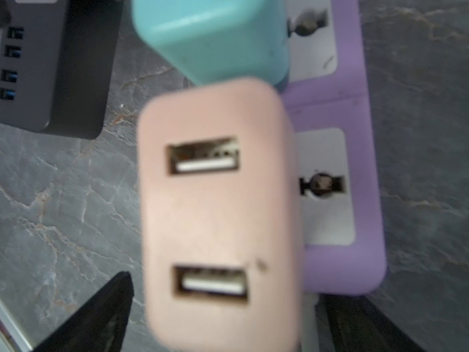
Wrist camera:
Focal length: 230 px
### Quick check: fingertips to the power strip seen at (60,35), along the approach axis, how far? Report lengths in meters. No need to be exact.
0.06 m

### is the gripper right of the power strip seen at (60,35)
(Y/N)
Y

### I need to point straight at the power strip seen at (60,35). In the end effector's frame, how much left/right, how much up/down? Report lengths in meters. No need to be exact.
left by 0.08 m, up by 0.09 m

